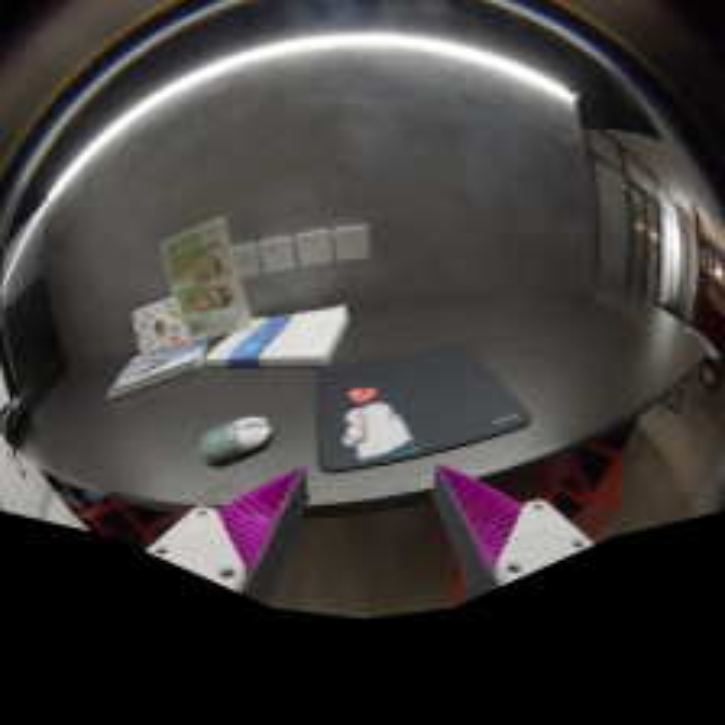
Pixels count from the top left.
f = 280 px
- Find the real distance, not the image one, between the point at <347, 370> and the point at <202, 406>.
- About 10.9 in.
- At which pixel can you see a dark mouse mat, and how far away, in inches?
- <438, 409>, 15.4 in
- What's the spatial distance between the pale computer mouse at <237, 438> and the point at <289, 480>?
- About 9.1 in.
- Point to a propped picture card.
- <202, 279>
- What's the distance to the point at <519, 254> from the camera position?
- About 30.3 in.
